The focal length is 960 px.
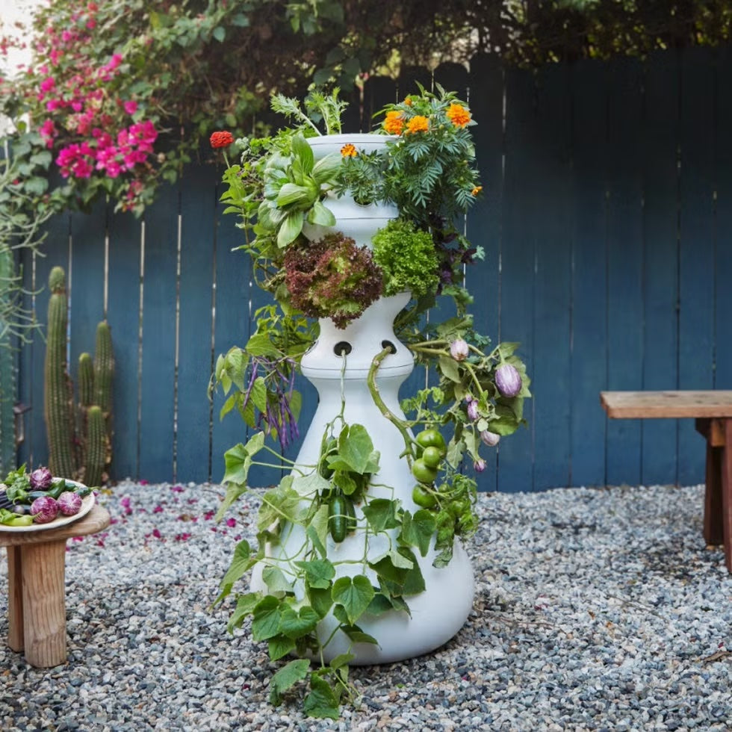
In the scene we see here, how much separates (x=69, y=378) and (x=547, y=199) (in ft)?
7.92

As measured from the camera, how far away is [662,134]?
4.37 meters

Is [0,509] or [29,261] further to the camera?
[29,261]

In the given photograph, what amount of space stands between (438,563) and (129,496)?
2327 millimetres

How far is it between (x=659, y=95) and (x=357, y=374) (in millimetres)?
2585

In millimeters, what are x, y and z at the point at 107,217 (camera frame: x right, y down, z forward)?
(-1252, -717, 4637)

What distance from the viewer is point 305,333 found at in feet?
9.53

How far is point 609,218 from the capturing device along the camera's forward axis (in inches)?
174

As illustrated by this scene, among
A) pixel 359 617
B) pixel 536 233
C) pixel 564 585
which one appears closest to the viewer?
pixel 359 617

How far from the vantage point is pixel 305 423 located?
4.60m

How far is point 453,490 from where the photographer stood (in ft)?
8.35

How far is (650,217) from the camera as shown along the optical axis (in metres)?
4.40

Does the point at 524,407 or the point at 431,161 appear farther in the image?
the point at 524,407

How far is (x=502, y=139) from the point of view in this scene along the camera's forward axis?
4406mm

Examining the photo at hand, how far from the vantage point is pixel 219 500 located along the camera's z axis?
14.6ft

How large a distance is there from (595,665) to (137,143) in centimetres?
297

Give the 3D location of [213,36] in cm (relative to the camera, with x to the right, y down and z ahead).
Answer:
(-65, -141, 409)

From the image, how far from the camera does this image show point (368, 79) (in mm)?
4414

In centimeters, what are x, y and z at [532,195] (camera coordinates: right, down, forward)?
(77, -79, 443)

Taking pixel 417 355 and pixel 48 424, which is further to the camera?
pixel 48 424

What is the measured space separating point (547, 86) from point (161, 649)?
118 inches

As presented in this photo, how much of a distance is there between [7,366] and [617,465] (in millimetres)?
2971

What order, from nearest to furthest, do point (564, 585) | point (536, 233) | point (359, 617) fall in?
point (359, 617) < point (564, 585) < point (536, 233)
